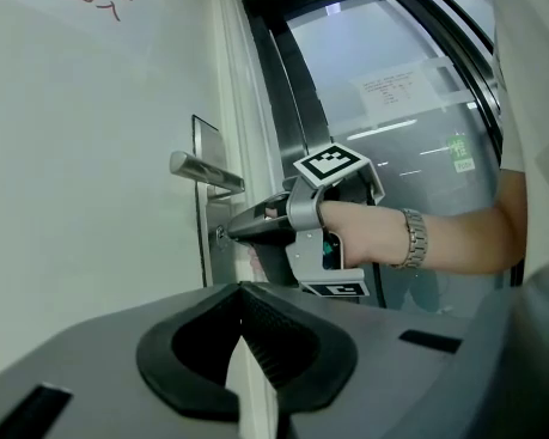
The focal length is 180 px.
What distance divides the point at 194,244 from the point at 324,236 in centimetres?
16.6

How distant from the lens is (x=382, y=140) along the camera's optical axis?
61.9cm

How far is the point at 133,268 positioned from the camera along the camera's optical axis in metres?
0.145

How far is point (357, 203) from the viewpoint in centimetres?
18.2

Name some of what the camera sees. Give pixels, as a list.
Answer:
- dark glass panel (392, 48)

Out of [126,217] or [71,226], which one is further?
[126,217]

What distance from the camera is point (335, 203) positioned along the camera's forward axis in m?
0.182

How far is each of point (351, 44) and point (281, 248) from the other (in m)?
1.002

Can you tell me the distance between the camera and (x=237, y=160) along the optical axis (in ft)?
1.051

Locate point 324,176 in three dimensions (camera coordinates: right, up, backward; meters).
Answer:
(0.052, 0.043, -0.180)

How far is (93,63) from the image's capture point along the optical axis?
89 mm

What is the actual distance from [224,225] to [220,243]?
0.097ft

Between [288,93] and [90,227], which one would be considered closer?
[90,227]

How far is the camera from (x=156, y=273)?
169mm

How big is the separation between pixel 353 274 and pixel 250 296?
0.085 metres

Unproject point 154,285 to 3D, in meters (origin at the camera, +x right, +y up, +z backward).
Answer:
(-0.126, -0.076, -0.166)

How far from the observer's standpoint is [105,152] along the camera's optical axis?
121 millimetres

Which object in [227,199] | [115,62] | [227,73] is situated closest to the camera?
[115,62]
